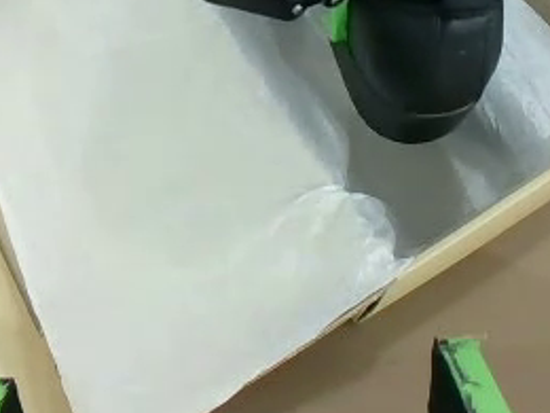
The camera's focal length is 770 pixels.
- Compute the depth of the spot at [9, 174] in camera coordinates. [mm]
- Around 475 millimetres
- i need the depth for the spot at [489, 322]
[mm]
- Around 486 millimetres
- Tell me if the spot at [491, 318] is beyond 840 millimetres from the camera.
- No
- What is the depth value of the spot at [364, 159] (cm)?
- Around 48.3 centimetres
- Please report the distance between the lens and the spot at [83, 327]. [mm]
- Around 439 millimetres
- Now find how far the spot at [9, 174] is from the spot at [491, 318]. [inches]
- Around 12.9 inches
